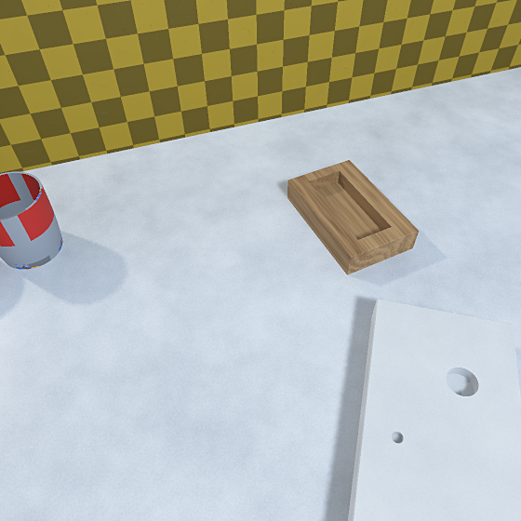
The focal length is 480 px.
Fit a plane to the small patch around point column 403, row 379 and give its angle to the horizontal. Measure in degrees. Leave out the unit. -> 0
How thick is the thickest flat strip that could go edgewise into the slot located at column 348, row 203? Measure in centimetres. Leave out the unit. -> 2.7
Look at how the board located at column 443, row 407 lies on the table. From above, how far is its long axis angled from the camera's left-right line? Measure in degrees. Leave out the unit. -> 76
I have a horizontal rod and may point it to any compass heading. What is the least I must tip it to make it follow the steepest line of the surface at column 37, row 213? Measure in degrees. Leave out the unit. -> 89
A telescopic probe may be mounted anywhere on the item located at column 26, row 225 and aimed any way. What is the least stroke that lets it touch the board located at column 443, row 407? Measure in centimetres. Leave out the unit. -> 21.2
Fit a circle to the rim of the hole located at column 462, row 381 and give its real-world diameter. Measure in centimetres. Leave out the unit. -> 1.6
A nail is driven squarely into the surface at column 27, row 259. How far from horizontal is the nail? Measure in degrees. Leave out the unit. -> 6
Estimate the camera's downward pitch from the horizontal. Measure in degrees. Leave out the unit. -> 49
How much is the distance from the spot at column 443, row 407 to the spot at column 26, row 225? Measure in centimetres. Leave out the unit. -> 25.9
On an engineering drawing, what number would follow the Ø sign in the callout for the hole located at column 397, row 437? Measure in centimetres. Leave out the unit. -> 0.6
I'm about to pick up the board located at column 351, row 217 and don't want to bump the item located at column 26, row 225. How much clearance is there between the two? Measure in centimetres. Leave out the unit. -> 16.4
